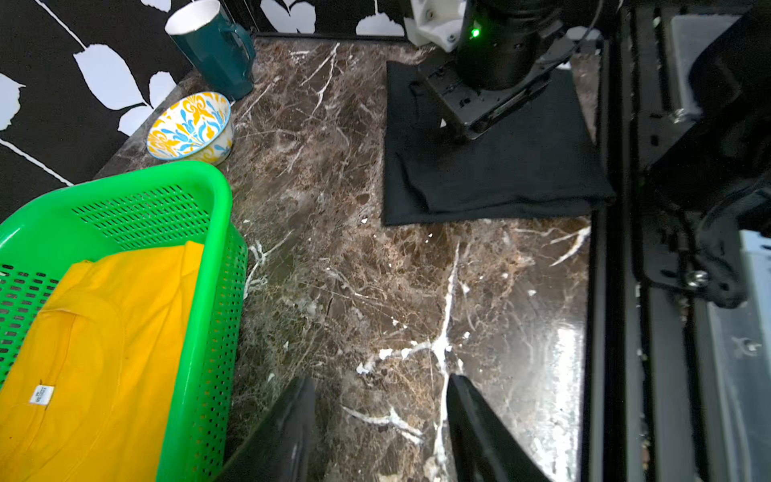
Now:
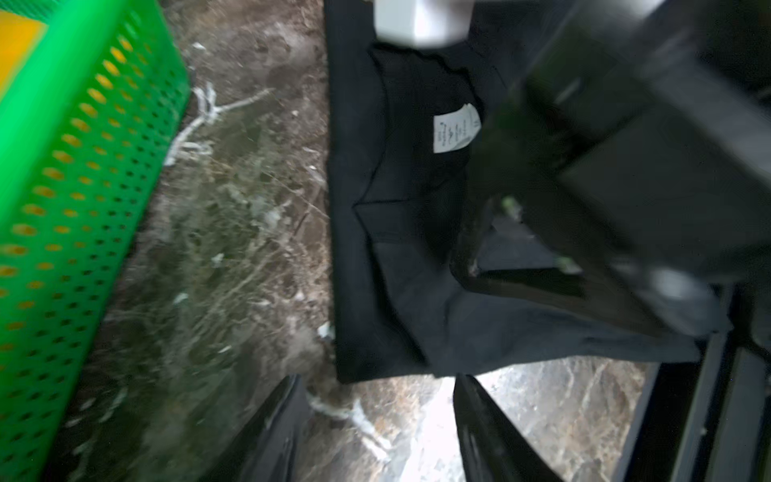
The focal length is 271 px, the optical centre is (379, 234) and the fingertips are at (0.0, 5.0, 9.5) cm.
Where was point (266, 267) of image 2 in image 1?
[315, 340]
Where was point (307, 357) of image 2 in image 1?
[354, 390]
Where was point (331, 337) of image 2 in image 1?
[365, 372]
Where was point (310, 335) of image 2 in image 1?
[352, 375]
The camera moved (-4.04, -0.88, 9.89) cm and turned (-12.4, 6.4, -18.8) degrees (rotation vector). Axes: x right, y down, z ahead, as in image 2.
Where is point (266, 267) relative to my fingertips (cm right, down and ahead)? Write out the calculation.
Same point in image 1: (315, 340)
Lens distortion: small, but non-square pixels can throw off triangulation
Depth ~ 17.0 cm
Right of the camera ~ -7.1 cm
Down from the camera ~ 1.9 cm
Offset = (right, down, depth) - fingertips = (-7.1, 1.9, 17.0) - (0.0, 5.0, 9.5) = (-7.1, -3.1, 7.5) cm
Would closing now pinch that exact spot? no
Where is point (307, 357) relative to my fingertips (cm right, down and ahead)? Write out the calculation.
Same point in image 1: (354, 390)
Lens distortion: small, but non-square pixels can throw off triangulation
Depth ~ 15.7 cm
Right of the camera ~ -4.2 cm
Down from the camera ~ 6.7 cm
Offset = (right, down, depth) - fingertips = (-4.2, 6.7, 15.7) - (0.0, 5.0, 9.5) = (-4.2, 1.7, 6.2) cm
Would closing now pinch that exact spot? no
